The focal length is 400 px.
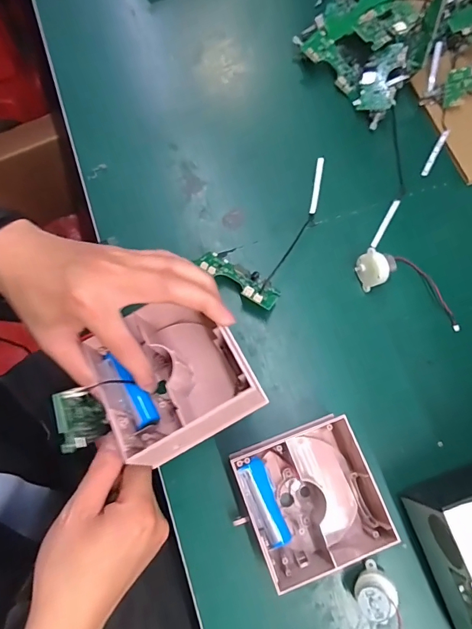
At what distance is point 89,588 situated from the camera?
0.260 meters

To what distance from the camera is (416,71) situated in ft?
1.465

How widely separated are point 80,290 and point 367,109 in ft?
1.231

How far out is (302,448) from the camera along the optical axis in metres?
0.358

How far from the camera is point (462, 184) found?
0.437 metres

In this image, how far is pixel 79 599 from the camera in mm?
258

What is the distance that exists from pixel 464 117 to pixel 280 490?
445mm

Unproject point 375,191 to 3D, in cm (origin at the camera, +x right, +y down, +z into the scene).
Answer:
(15.0, -13.2, 43.4)

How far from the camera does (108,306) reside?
0.883 feet

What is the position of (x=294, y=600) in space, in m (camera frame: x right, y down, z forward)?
(0.048, 0.236, 0.332)

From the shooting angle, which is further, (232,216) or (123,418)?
(232,216)

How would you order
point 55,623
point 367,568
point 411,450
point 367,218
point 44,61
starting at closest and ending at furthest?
point 55,623 → point 367,568 → point 411,450 → point 367,218 → point 44,61

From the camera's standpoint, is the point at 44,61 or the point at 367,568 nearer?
the point at 367,568

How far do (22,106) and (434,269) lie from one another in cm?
122.3

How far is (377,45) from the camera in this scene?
1.480 feet

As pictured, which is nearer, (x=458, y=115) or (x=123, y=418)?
(x=123, y=418)

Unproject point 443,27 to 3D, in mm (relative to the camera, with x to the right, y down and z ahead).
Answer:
(242, -334, 469)

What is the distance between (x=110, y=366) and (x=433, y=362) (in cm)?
29.9

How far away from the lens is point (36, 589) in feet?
0.834

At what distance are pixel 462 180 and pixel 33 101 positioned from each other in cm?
117.4

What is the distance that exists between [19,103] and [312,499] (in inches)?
50.92

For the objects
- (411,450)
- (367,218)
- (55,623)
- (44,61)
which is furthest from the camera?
(44,61)

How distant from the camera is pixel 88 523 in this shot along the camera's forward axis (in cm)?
27.1
